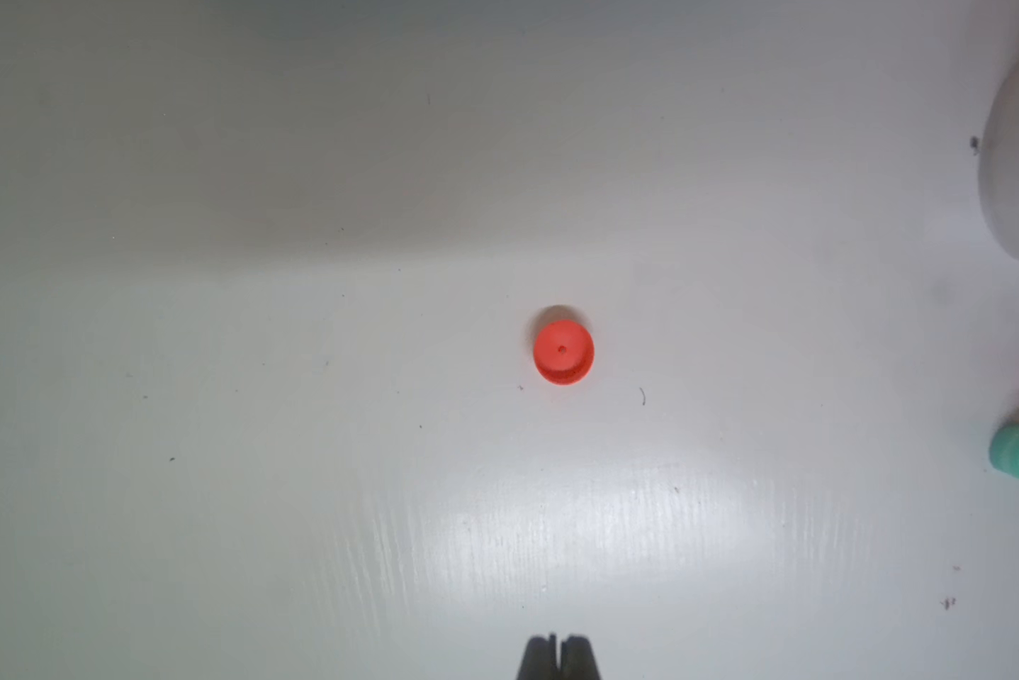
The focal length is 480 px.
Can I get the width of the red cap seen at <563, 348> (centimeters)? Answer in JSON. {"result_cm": 2.6}
